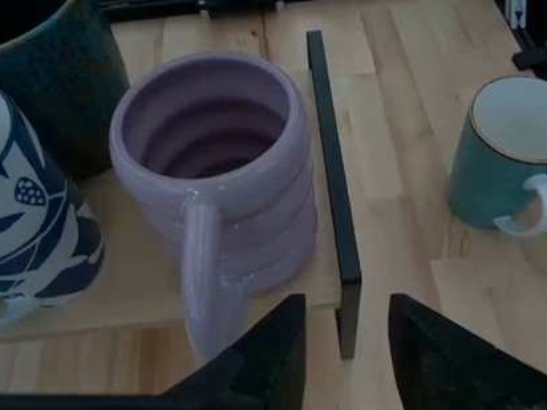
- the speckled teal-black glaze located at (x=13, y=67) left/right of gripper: Left.
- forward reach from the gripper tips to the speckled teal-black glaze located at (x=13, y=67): 11.8 centimeters.
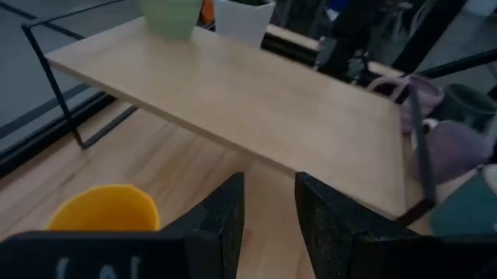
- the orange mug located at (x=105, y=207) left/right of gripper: Left.
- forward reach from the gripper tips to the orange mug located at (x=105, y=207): 10.6 centimeters.
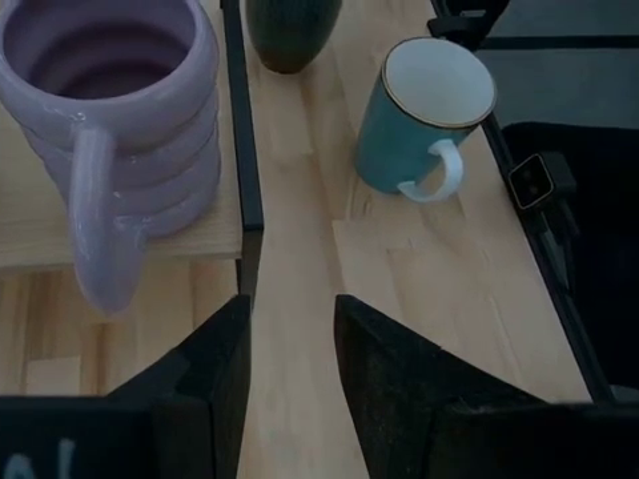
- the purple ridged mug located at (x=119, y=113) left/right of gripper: Left.
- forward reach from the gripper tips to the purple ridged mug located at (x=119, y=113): 6.0 centimeters.
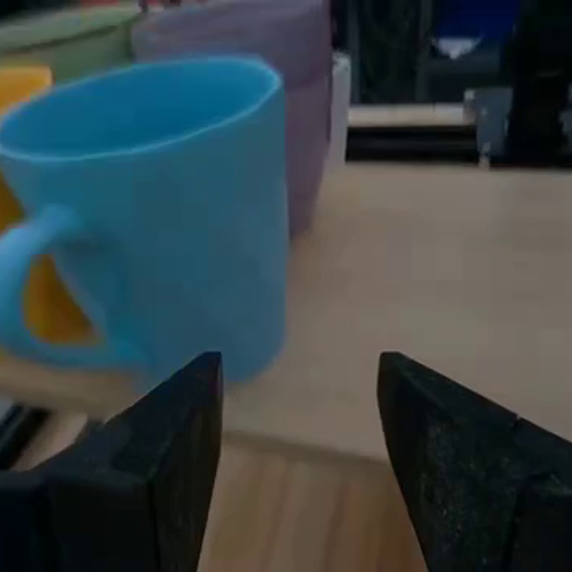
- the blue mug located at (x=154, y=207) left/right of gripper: Left.
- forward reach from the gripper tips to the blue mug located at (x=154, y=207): 3.3 centimeters.
